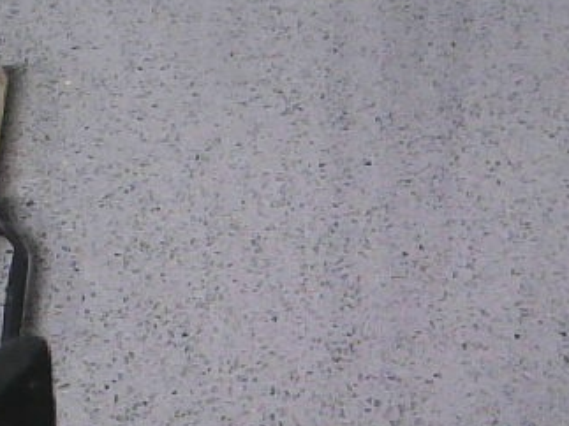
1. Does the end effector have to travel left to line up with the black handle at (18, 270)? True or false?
true
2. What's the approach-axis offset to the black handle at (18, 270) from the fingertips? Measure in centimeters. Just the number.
21.0
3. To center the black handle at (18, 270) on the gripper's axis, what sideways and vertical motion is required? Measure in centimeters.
12.9 left; 9.0 down
